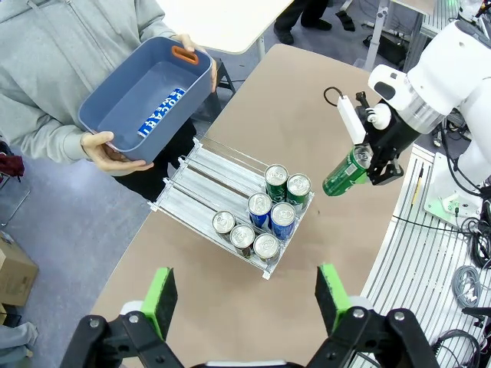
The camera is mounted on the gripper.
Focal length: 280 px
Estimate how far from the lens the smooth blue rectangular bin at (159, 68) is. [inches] 25.5 inches.
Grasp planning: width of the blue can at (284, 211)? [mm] 46 millimeters wide.
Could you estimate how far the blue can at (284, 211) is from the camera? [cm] Close to 56.1 centimeters.
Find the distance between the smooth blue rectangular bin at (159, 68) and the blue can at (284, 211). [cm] 47.6 centimeters or so.
